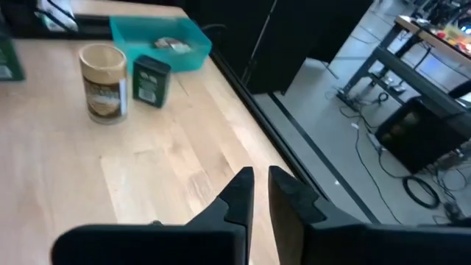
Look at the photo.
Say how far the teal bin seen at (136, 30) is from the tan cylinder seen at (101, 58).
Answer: 9.1 inches
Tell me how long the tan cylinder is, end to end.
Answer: 4.7 inches
